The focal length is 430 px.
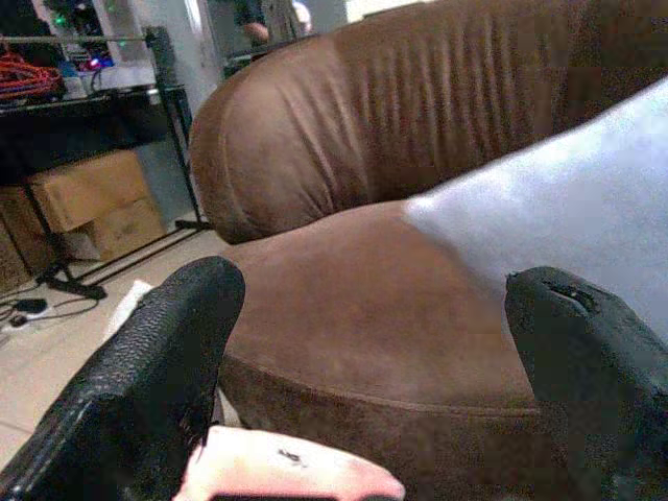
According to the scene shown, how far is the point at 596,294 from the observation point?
7.5 cm

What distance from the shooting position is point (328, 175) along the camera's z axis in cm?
82.4

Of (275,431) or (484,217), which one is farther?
(275,431)

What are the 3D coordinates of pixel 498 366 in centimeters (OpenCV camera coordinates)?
(14.3, 10.3, 37.6)

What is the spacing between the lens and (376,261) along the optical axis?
527 millimetres

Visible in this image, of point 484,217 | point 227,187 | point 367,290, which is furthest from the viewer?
point 227,187

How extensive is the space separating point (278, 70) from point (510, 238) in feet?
2.280

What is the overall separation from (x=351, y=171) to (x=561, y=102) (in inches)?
14.95

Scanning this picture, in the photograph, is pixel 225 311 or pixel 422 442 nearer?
pixel 225 311

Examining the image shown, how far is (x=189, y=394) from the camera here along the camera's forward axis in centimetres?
7.1

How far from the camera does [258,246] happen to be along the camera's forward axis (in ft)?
2.294

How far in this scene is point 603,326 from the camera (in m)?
0.068

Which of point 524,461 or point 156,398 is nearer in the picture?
point 156,398

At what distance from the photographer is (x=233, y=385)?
534mm

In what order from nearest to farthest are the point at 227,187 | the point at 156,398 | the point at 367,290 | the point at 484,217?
the point at 156,398, the point at 484,217, the point at 367,290, the point at 227,187

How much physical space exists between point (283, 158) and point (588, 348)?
0.736 meters

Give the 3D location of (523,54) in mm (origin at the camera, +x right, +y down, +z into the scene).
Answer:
(319, -337, 723)

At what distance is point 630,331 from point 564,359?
1.4 cm

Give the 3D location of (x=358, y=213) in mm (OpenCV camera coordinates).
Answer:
(38, -68, 773)

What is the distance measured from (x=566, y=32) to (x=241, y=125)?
0.556 m

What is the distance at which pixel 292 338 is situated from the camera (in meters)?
0.464

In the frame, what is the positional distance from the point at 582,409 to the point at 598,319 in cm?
1.6

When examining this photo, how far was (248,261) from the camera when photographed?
637 mm
